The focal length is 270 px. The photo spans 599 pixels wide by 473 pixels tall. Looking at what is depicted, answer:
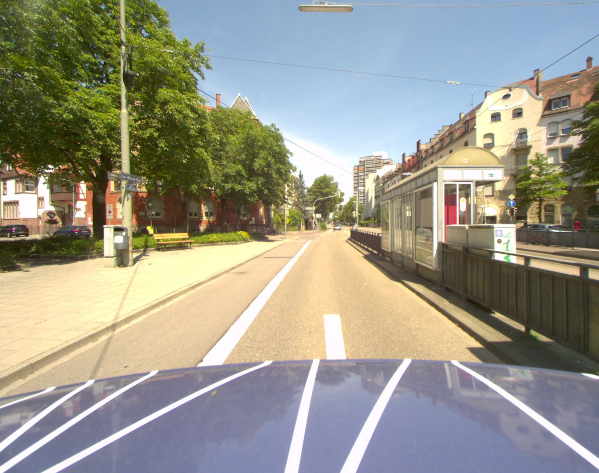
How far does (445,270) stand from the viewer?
5.11 m

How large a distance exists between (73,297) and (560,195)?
45.5 metres

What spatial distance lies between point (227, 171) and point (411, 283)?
1629 centimetres

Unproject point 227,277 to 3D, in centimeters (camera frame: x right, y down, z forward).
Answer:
(-227, 131, 889)

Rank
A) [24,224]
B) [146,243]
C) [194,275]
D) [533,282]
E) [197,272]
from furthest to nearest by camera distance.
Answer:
1. [24,224]
2. [146,243]
3. [197,272]
4. [194,275]
5. [533,282]

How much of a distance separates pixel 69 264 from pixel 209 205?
1091 inches

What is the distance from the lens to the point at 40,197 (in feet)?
147

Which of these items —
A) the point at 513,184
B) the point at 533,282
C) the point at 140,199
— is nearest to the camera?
the point at 533,282

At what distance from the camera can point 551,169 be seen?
31656 mm

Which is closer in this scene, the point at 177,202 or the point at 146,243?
the point at 146,243

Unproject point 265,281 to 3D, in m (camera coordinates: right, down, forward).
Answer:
(-0.95, 1.28, 7.91)

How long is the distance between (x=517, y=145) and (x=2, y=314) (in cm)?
4614

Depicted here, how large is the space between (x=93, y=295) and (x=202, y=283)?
2.31 m

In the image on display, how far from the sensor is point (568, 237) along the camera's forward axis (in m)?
12.4

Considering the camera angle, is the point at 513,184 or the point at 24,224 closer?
the point at 513,184

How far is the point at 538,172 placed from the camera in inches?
1155

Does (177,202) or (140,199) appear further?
(177,202)

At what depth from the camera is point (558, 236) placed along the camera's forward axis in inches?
511

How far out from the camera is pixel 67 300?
19.4 feet

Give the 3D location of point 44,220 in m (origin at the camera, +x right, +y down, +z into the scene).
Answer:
(-38.63, -2.53, 43.82)

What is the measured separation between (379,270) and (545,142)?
3919cm

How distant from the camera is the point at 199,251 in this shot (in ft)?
48.8

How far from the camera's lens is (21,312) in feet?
17.0
